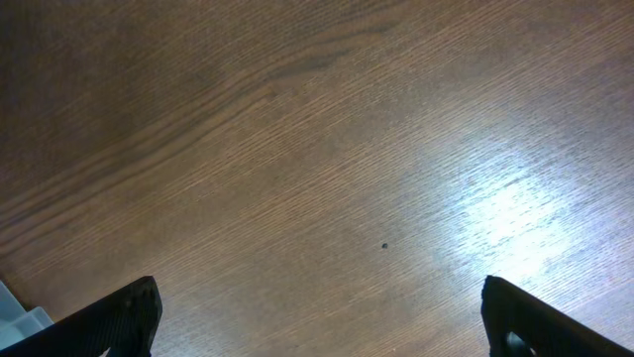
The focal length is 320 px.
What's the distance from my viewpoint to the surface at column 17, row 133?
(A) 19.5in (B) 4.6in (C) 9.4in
C

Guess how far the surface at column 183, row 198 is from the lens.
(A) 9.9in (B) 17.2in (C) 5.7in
A

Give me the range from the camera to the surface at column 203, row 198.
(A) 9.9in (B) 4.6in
A

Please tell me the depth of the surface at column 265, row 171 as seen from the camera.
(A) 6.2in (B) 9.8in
B

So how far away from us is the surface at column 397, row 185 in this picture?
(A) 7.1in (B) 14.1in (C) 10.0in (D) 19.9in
C

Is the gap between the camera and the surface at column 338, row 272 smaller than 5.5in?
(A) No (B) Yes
A

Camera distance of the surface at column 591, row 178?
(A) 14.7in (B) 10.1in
B

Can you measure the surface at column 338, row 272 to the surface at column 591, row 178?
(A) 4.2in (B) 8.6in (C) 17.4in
B

